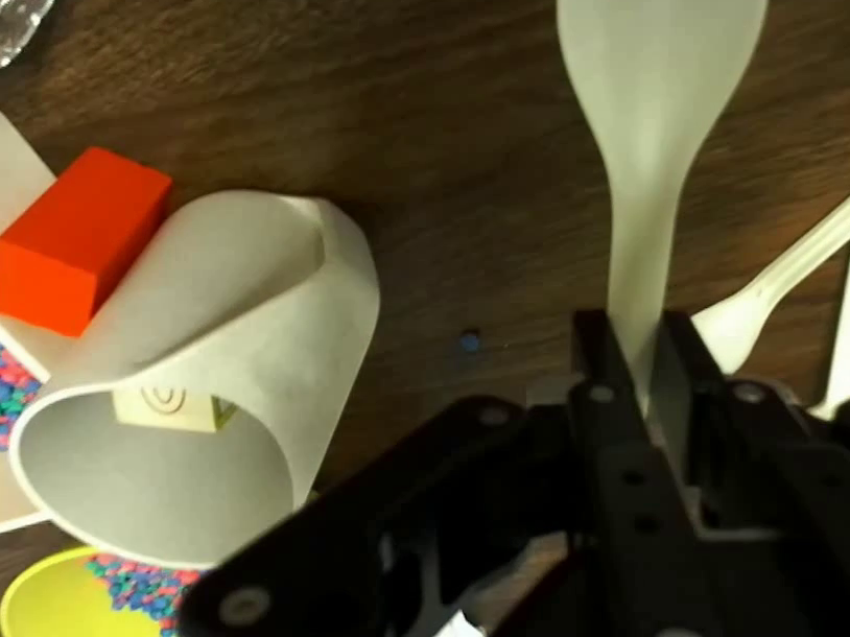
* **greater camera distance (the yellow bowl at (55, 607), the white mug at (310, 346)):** yellow bowl
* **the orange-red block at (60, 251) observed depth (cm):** 22.6
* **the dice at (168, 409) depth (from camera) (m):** 0.256
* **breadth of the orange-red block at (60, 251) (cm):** 3.4
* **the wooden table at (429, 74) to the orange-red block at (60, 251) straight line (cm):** 12.3
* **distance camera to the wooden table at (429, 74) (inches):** 9.6
